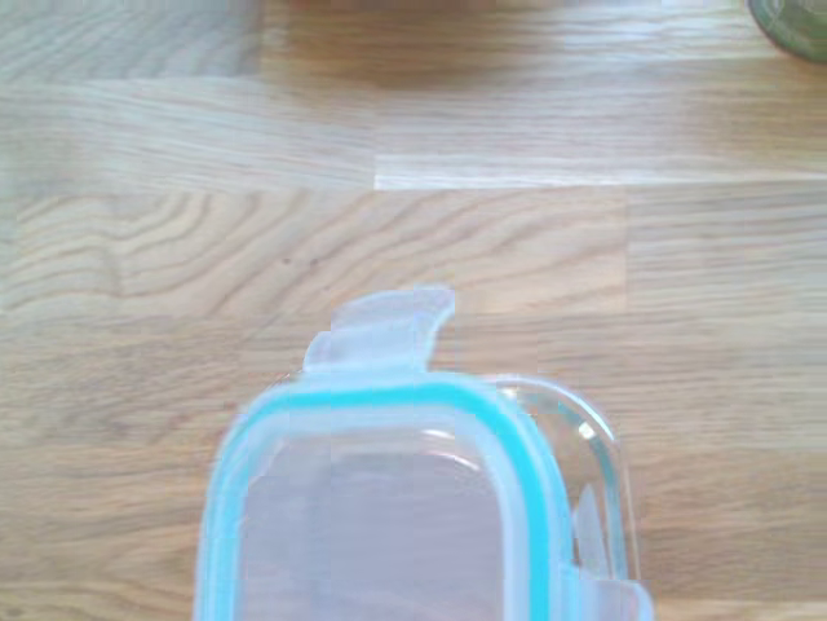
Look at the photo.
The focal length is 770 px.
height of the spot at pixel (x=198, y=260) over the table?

0.0 cm.

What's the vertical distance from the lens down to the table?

29.7 cm.

